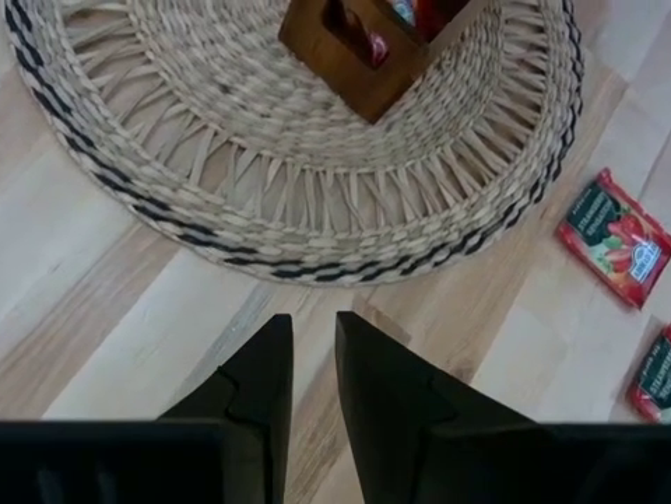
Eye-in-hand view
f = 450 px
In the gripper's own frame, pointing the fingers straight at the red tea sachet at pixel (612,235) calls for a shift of 21.0 centimeters to the right and 3.2 centimeters down.
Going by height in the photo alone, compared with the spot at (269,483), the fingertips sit higher.
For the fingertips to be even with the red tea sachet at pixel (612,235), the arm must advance 18.5 centimeters.
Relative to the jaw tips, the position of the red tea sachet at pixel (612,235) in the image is higher.
